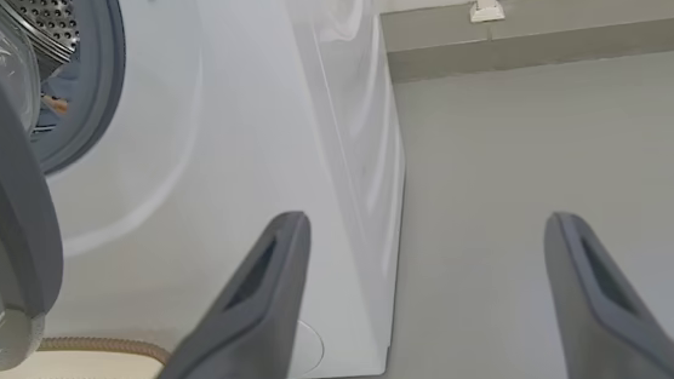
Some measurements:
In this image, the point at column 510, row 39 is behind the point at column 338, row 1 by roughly 499 mm.
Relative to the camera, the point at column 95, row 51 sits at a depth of 429 mm.
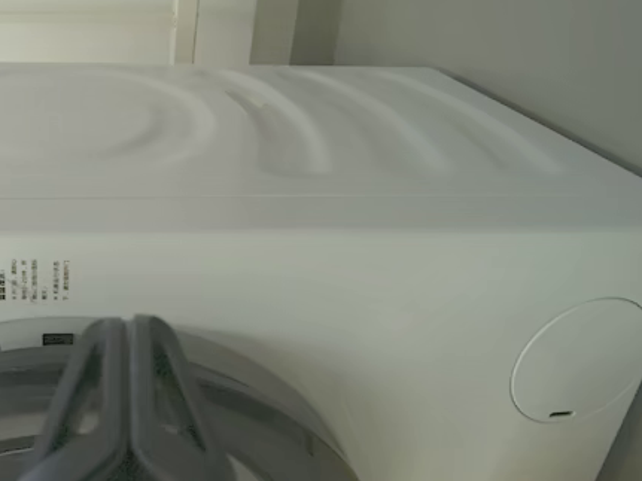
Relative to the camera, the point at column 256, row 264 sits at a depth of 414 mm.
